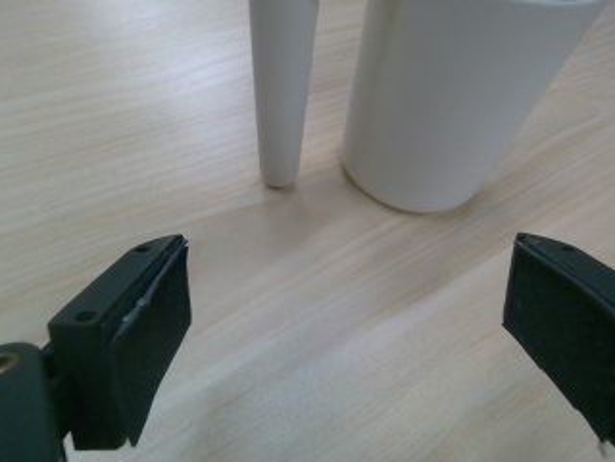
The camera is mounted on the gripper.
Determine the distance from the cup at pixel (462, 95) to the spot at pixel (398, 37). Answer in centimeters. about 2.8 cm
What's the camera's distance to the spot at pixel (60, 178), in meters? about 0.184 m
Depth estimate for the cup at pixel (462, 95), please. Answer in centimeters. about 13.7 cm
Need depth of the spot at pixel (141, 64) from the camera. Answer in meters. about 0.236 m
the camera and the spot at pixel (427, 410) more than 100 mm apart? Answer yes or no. yes
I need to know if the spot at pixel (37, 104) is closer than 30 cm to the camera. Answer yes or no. yes
